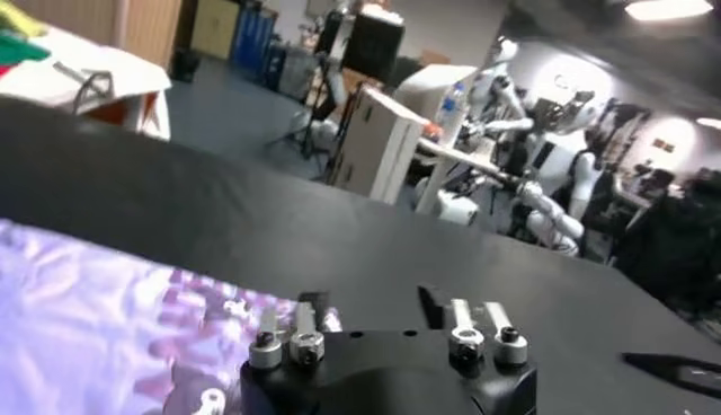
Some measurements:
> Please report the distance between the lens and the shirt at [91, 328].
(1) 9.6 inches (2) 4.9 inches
1
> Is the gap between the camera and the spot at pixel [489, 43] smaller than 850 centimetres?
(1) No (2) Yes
2
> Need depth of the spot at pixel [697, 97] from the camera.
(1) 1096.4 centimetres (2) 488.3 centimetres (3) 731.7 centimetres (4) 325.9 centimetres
2
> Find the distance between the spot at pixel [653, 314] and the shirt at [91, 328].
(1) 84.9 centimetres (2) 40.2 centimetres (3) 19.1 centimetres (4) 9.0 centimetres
1
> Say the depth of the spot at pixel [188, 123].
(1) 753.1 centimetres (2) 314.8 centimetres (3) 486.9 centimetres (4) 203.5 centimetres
2
